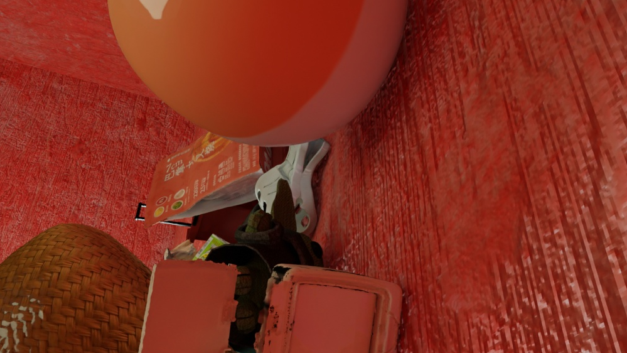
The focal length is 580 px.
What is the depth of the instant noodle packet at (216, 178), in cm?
89.7
